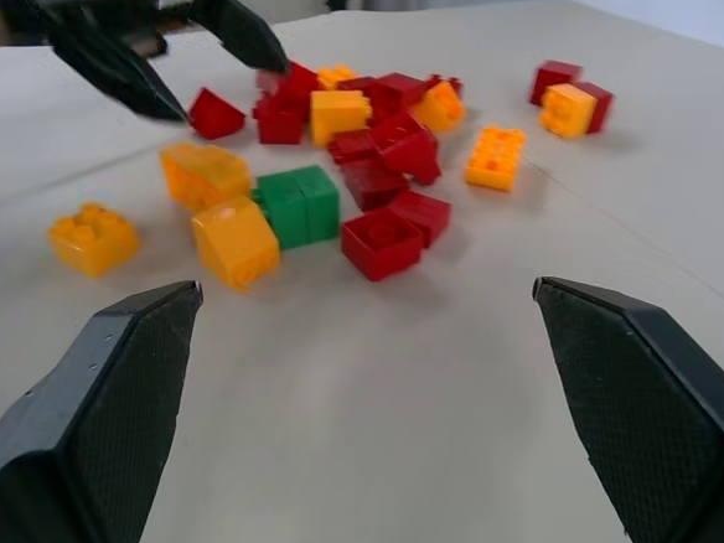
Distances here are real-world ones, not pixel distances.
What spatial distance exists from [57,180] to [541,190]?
32.6 centimetres

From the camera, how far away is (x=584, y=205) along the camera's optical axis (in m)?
0.318

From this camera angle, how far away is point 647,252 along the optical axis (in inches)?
10.96

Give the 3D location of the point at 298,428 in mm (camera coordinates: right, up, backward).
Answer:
(-25, -60, -188)

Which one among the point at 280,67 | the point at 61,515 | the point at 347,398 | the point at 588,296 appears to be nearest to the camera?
the point at 61,515

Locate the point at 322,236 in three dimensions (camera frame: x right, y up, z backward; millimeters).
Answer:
(-22, 20, -273)

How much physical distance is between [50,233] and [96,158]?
13.1cm

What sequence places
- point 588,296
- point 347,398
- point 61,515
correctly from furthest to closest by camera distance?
point 347,398 > point 588,296 > point 61,515

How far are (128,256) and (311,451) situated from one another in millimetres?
155

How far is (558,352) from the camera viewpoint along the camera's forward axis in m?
0.096

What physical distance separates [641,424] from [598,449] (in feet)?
0.041

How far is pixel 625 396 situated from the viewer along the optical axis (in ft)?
0.239

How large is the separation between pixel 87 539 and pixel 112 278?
0.215 metres

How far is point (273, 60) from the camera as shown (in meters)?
0.334

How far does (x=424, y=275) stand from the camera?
0.862ft

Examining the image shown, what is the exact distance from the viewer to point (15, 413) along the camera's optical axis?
0.060m

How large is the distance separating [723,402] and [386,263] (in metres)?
0.189

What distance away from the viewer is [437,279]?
26.0cm

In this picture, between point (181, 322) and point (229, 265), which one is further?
point (229, 265)

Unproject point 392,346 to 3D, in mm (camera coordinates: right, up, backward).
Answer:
(14, -34, -222)

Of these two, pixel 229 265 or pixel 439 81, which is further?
pixel 439 81

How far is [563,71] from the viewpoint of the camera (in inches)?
15.90

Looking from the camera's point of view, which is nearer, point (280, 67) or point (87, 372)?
point (87, 372)
